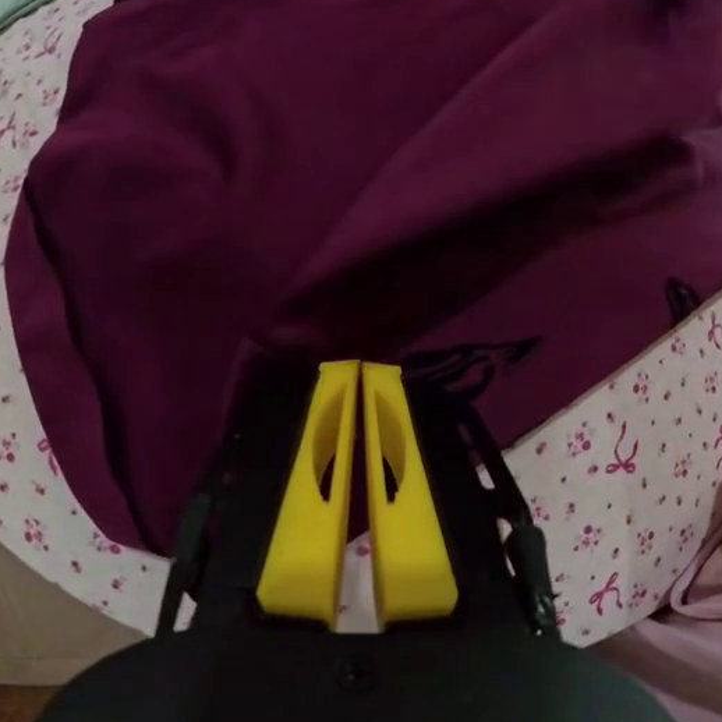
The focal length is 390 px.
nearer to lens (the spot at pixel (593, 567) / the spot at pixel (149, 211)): The spot at pixel (149, 211).
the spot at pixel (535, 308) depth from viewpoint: 16.8 cm.
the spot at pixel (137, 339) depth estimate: 14.9 cm.
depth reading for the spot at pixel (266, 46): 17.4 cm.
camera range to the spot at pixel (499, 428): 16.3 cm.
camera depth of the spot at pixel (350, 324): 15.9 cm.
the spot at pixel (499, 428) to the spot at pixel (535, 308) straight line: 5.7 cm.
